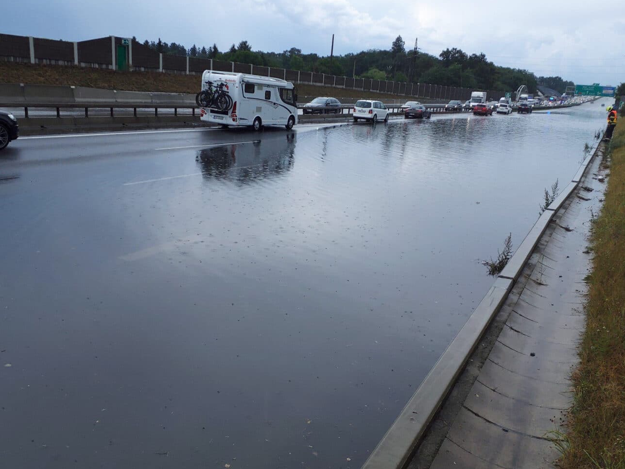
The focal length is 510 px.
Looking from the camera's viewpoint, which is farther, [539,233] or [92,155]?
[92,155]

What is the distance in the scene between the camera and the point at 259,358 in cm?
488

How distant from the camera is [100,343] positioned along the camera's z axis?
16.1 ft

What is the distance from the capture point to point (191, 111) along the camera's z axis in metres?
35.8

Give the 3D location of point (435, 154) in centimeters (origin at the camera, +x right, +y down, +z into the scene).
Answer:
(530, -345, 2201)

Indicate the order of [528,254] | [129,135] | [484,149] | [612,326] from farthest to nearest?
[484,149] > [129,135] > [528,254] > [612,326]

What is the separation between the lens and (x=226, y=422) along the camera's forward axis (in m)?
3.97

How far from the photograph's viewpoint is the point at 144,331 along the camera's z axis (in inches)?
204

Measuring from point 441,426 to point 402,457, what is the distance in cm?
65

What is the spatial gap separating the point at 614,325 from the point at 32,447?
551 centimetres

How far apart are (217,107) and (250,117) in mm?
1736

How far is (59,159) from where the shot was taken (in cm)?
1367

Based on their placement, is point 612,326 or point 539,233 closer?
point 612,326

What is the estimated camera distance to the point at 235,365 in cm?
474

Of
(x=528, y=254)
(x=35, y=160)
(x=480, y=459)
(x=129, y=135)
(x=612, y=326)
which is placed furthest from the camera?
(x=129, y=135)

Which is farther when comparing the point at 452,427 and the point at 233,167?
the point at 233,167

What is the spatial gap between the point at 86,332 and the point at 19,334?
23.6 inches

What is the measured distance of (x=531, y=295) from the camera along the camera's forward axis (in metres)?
7.10

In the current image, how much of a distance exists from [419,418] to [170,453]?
1.86 m

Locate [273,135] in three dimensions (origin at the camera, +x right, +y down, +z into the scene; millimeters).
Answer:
(-1878, -4821, 24907)

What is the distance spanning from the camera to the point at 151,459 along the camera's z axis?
11.7 feet

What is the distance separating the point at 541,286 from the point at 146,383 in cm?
576

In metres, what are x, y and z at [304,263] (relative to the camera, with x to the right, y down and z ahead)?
(-0.12, 0.42, 7.45)
